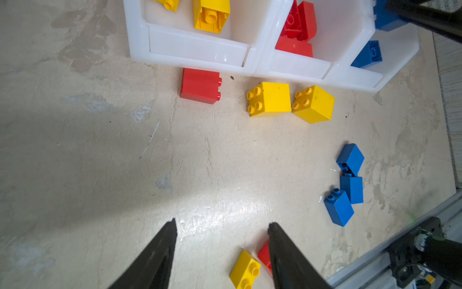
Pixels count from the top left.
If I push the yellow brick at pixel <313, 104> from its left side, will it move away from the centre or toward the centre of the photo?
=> away from the centre
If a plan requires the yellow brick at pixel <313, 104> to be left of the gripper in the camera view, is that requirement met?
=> no
